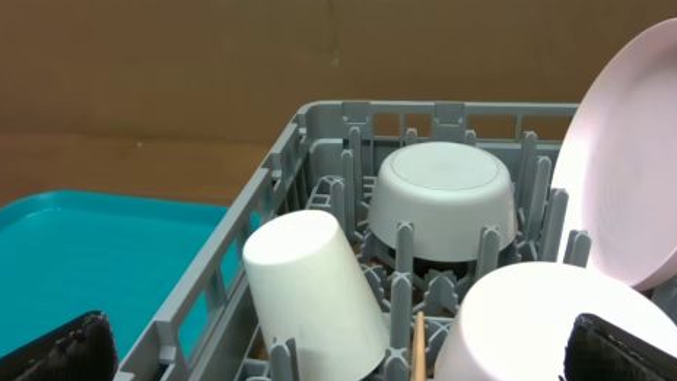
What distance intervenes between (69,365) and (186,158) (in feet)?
1.93

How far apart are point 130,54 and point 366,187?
405 mm

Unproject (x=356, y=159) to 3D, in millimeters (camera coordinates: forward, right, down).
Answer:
(489, 19, -32)

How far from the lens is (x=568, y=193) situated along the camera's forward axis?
0.37 meters

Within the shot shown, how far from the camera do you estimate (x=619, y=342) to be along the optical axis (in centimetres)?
8.0

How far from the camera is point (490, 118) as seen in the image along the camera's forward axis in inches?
19.20

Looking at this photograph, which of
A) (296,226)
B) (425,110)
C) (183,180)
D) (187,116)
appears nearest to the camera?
(296,226)

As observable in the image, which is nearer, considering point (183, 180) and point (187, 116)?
point (183, 180)

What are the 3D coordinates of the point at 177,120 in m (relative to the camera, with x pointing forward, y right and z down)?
(0.688, -0.236, -0.103)

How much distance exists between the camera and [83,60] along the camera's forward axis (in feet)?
2.22

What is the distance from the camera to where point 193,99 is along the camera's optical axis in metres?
0.67

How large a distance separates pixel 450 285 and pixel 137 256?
283 millimetres

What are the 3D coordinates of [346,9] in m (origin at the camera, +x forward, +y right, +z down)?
(0.559, 0.010, -0.218)

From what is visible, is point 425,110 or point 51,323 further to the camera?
point 425,110

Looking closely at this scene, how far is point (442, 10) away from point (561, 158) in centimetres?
24.1

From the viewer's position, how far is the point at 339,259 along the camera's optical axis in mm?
258

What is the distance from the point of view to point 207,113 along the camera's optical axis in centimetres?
67.0

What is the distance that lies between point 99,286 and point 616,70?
454 millimetres

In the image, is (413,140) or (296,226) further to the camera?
(413,140)

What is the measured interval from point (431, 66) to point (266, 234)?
0.38 metres

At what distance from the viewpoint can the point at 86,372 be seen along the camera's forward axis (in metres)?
0.09

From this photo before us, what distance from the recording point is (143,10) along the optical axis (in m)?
0.62

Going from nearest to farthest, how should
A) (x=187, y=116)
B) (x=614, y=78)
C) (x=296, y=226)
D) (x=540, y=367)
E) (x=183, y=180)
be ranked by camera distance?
1. (x=540, y=367)
2. (x=296, y=226)
3. (x=614, y=78)
4. (x=183, y=180)
5. (x=187, y=116)
